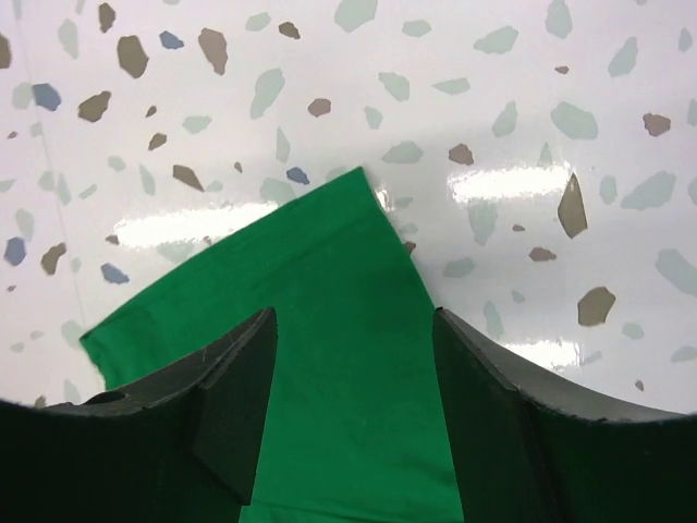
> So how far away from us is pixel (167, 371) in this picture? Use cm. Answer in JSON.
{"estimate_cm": 9.1}
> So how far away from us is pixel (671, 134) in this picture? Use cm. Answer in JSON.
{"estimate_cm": 17.3}
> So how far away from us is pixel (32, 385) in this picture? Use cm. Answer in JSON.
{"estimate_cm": 23.3}
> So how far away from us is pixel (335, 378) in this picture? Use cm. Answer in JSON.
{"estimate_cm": 20.8}
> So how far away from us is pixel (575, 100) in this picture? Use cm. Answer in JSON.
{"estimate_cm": 17.6}
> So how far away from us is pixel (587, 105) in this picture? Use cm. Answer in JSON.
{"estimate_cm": 17.6}
